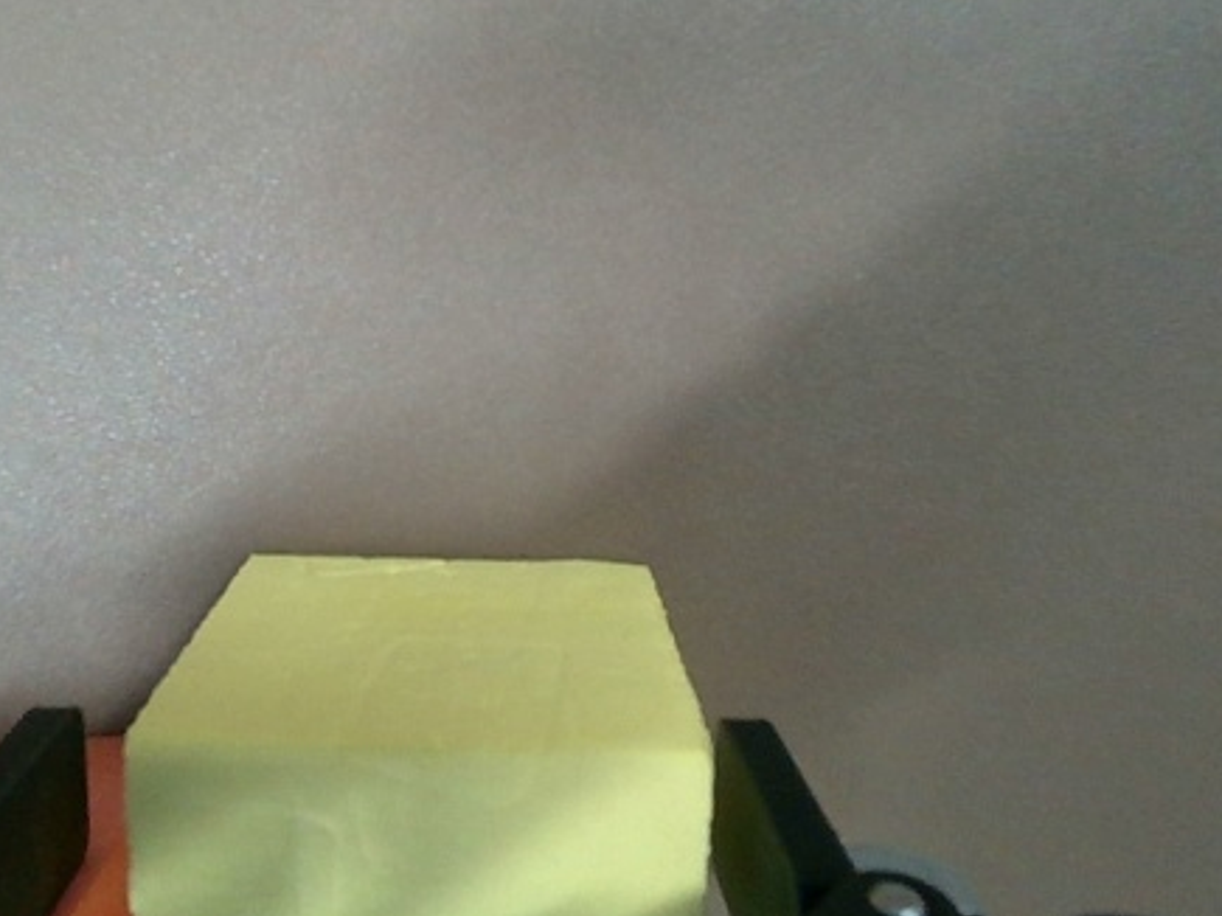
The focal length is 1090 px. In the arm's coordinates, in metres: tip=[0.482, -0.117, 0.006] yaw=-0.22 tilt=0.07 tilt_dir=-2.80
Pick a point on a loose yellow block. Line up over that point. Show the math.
Loose yellow block: at (417, 805)
Where the gripper would land: (401, 775)
Error right in the picture ≈ 0.008 m
Error up in the picture ≈ 0.020 m (measured parallel to the ground, though from here the point appears below the landing spot)
Picture right, in the arm's axes = (cos(yaw), sin(yaw)) = (cos(-0.22), sin(-0.22)) = (0.976, -0.218)
Picture up, in the arm's axes = (-sin(yaw), cos(yaw)) = (0.218, 0.976)
Move = error right × picture right + error up × picture up = 0.008 × (0.976, -0.218) + 0.020 × (0.218, 0.976) = (0.012, 0.018) m
Goal = tip + move = (0.482, -0.117) + (0.012, 0.018) = (0.494, -0.099) m
Length of the move = √(0.012² + 0.018²) = 0.022 m
Lined up before the move (within 0.02 m)? 0.022 ≥ 0.02, so no
